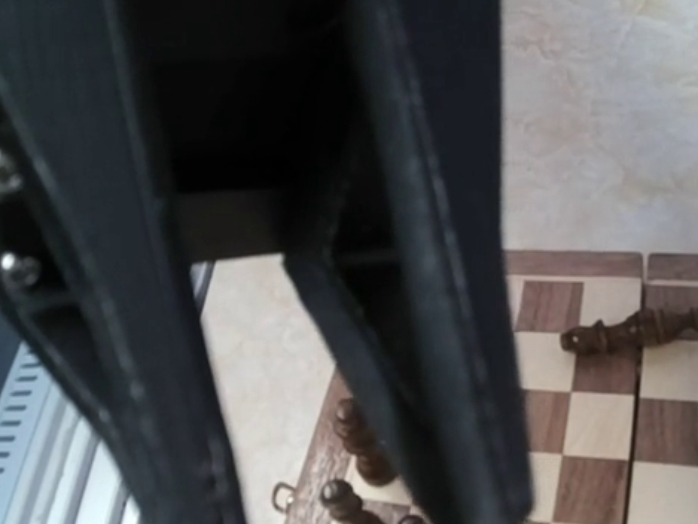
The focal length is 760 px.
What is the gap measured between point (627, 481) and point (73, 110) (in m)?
0.281

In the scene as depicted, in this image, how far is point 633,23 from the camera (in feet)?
1.727

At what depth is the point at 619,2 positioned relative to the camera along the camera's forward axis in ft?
1.797

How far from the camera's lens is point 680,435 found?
29.8cm

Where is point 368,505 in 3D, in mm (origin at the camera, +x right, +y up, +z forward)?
(9, -106, 322)

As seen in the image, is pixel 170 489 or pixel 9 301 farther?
pixel 9 301

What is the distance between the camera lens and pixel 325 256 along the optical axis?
0.413 feet

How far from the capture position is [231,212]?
134mm

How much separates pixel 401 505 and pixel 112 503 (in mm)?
166

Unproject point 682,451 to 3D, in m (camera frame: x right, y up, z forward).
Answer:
(0.137, -0.078, 0.293)

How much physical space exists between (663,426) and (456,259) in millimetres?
257

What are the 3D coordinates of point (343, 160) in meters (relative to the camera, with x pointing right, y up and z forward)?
(-0.001, 0.016, 0.115)

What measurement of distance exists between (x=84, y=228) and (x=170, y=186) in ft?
0.036

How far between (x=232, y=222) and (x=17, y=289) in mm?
42

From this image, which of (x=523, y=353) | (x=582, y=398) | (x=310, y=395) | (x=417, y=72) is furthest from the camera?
(x=310, y=395)

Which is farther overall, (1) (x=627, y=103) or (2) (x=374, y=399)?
(1) (x=627, y=103)

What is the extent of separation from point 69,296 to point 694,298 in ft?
1.005

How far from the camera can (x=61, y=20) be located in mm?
79

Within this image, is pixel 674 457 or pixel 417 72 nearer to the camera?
pixel 417 72

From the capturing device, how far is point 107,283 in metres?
0.074

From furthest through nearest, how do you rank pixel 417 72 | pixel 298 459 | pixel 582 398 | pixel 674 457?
pixel 298 459 → pixel 582 398 → pixel 674 457 → pixel 417 72

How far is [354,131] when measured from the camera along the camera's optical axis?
0.111m

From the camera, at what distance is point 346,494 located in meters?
0.278
